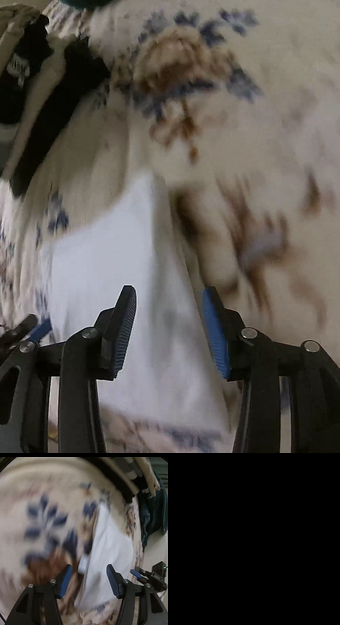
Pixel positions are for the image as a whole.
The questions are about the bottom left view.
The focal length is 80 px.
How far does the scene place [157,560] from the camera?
26.16 inches

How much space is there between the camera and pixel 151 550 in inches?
30.27

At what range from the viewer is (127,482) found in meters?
0.21

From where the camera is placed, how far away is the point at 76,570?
134 millimetres

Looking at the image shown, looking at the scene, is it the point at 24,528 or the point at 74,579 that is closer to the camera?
the point at 24,528

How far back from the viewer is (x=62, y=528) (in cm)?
11.5

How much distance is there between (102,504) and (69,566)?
6.22 inches

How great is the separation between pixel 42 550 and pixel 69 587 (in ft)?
0.27

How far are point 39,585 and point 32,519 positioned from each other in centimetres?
8.0

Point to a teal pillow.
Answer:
[165,511]

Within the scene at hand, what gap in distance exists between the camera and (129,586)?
0.06 m

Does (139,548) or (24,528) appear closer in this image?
(24,528)

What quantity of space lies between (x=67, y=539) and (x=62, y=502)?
60mm

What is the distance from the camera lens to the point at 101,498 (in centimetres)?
17.8

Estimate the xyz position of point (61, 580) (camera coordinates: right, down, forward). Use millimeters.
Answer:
(-27, 44, 80)

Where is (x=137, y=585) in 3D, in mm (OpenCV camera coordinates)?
(59, 50, 64)

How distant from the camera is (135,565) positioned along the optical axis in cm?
45.9

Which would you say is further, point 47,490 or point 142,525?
point 142,525
